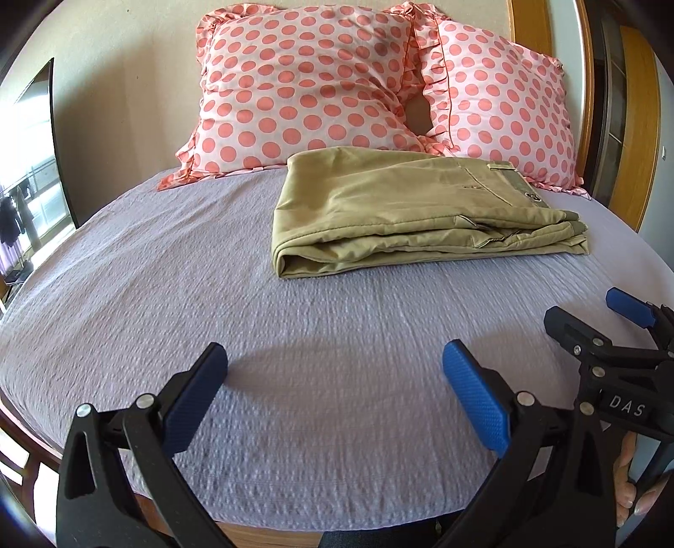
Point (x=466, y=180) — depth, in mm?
about 278 mm
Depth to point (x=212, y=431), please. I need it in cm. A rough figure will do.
about 8 cm
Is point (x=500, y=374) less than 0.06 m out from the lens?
no
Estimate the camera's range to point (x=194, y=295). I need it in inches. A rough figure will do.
about 6 in
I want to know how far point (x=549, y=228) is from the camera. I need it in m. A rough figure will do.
about 0.18 m
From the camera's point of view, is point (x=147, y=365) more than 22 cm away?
no
